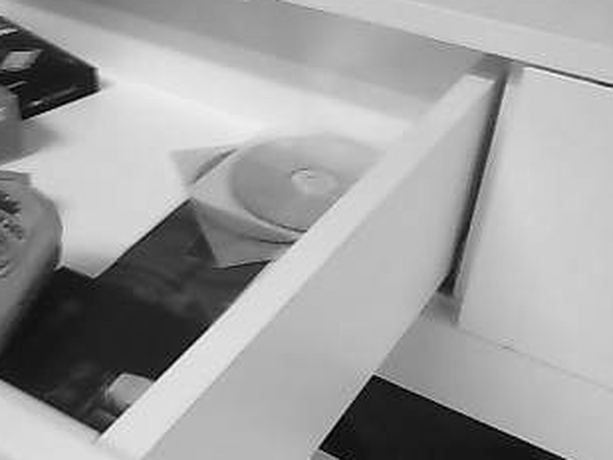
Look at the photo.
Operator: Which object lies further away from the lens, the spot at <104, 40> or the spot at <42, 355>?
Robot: spot at <104, 40>
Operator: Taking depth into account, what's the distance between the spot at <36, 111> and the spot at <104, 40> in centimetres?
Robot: 8.1
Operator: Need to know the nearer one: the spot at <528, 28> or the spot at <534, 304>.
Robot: spot at <528, 28>
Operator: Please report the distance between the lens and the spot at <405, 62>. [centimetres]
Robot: 59.7
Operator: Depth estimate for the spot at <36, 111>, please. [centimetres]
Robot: 69.4
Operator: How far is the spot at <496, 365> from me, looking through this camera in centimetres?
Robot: 61.7
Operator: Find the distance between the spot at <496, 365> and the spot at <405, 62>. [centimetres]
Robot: 20.8
